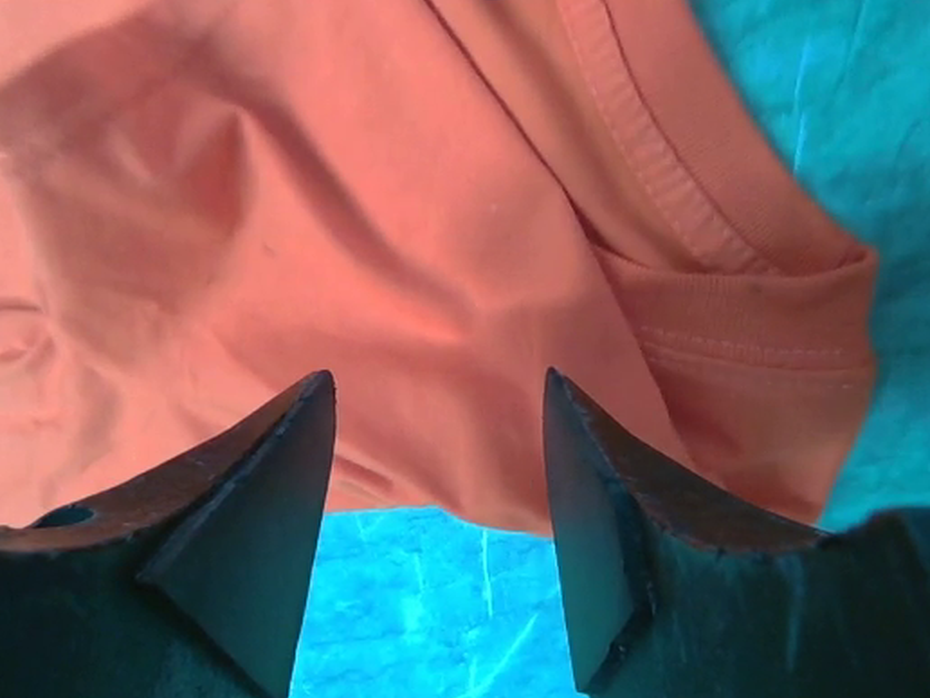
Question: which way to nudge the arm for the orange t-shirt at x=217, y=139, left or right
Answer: Left

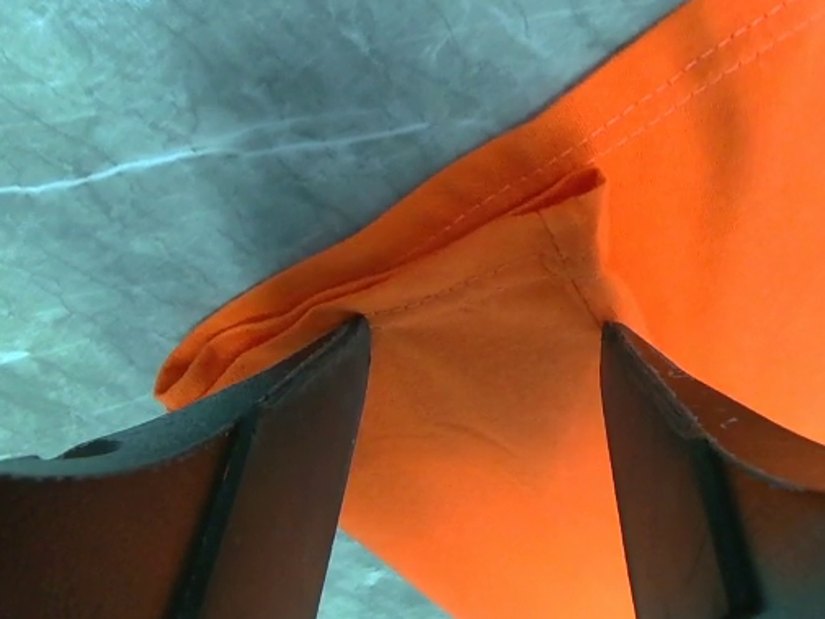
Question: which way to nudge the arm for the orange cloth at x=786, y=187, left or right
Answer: Right

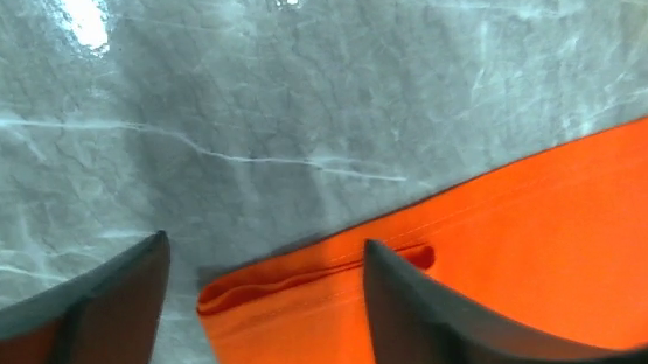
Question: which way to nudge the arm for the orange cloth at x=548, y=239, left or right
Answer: Right

